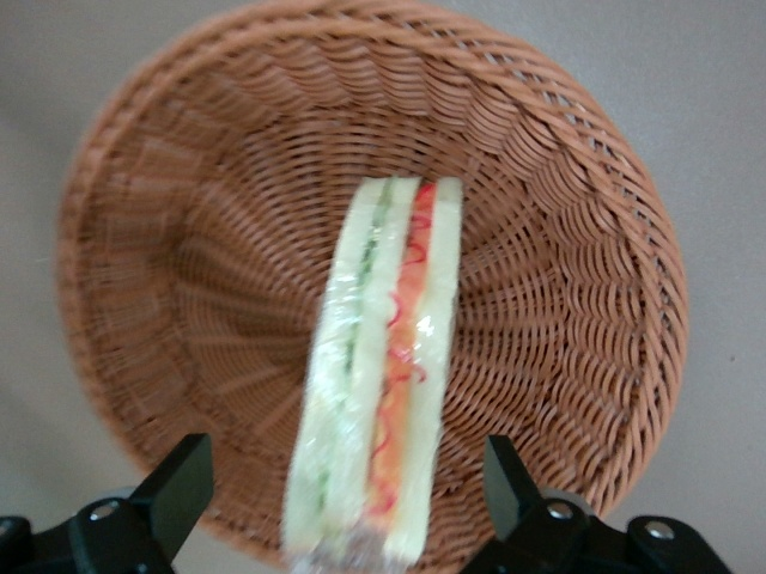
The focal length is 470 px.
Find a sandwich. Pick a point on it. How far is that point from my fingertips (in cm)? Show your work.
Where the fingertips would meet: pixel (351, 441), depth ≈ 16.3 cm
Sandwich: pixel (383, 359), depth ≈ 16.2 cm
Ahead = object depth - fingertip depth = 16.2 - 16.3 = -0.1 cm
Right of the fingertips ≈ 1.1 cm
Down from the fingertips ≈ -2.9 cm
Straight-line distance = sqrt(ahead^2 + right^2 + down^2) = sqrt((-0.1)^2 + 1.1^2 + (-2.9)^2) = 3.1 cm
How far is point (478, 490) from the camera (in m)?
0.263
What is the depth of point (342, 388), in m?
0.159
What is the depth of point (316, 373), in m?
0.162
